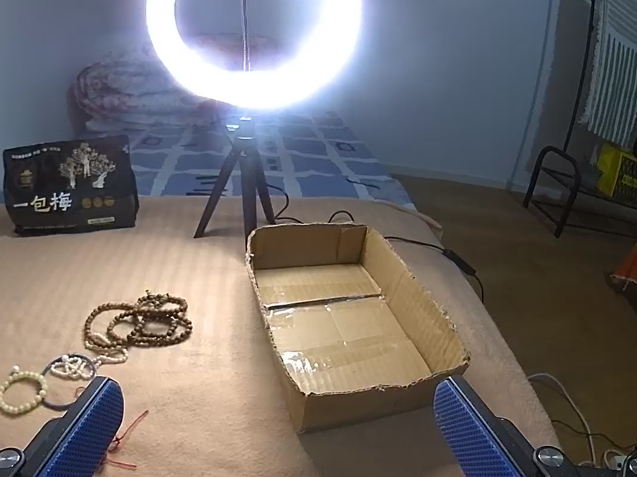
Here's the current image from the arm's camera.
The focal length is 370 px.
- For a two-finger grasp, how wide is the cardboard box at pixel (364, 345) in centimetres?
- 17.9 cm
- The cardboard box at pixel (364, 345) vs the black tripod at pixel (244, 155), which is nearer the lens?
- The cardboard box
